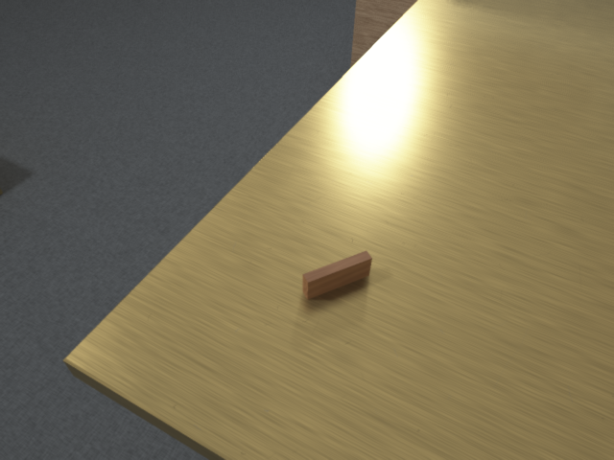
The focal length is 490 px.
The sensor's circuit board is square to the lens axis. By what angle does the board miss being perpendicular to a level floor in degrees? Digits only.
46
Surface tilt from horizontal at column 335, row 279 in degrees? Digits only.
90
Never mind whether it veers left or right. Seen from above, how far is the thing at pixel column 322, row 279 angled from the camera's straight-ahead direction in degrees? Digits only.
63
